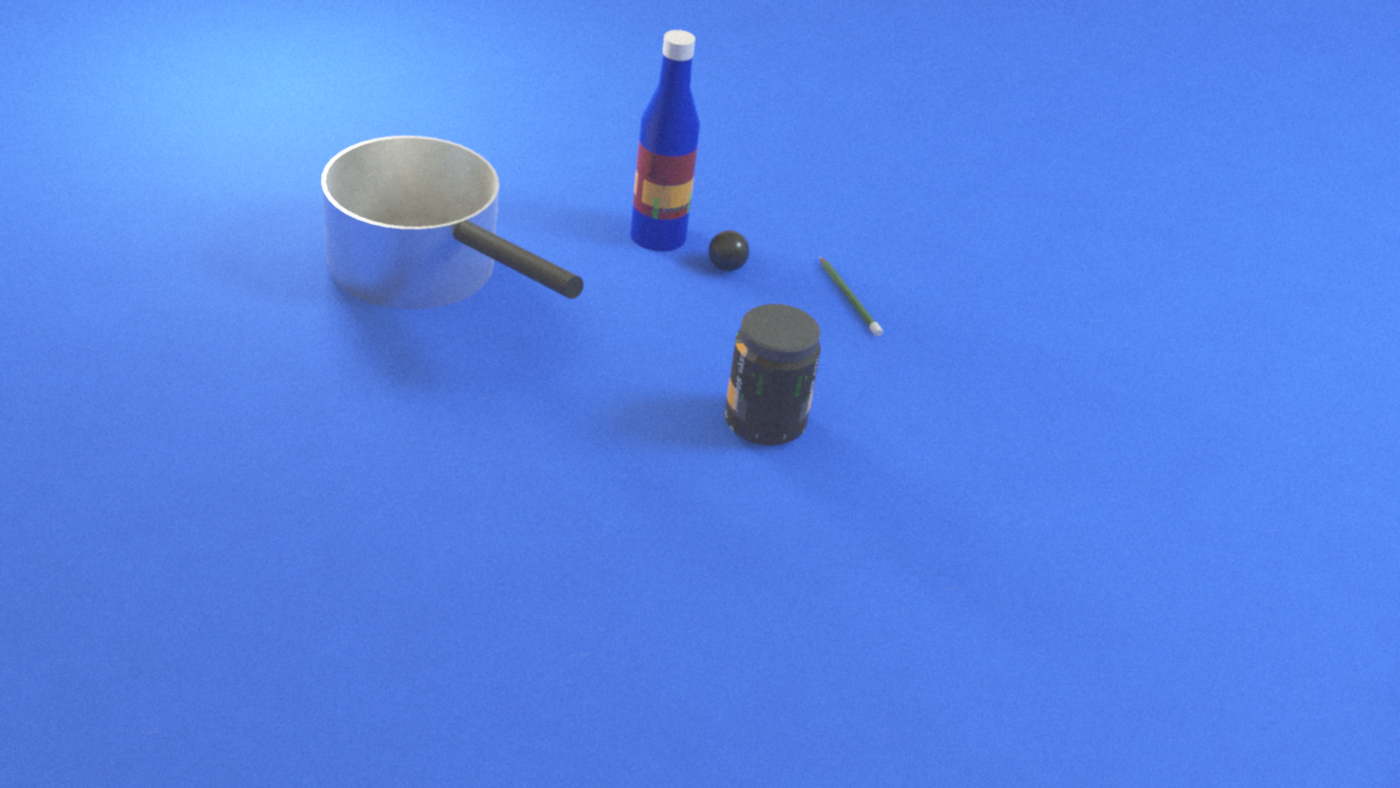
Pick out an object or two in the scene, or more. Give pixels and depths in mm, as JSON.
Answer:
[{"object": "ball", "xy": [729, 250], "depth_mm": 1708}, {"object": "bottle", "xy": [667, 152], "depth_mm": 1679}]

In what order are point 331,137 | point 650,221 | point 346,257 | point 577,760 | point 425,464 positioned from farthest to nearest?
point 331,137 > point 650,221 > point 346,257 > point 425,464 > point 577,760

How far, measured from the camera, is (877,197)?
1885 mm

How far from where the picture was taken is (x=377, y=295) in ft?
5.319

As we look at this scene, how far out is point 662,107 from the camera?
5.448 ft

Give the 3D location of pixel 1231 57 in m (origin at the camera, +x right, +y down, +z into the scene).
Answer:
(0.718, -0.455, 2.267)

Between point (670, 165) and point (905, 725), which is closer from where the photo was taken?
point (905, 725)

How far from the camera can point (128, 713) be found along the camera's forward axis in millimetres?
1213

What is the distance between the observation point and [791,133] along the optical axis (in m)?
1.978

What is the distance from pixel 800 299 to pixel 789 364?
25.8 centimetres

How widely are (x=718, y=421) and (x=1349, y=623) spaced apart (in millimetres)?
573

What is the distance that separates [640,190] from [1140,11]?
984 mm

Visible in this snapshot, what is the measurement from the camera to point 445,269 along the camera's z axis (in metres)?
1.612

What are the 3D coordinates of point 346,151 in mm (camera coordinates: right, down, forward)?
(-350, -240, 1662)

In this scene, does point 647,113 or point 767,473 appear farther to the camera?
point 647,113

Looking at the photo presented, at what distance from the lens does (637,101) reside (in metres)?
1.998

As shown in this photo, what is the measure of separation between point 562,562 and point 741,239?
47.4 cm

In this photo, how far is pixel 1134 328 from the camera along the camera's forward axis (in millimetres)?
1736
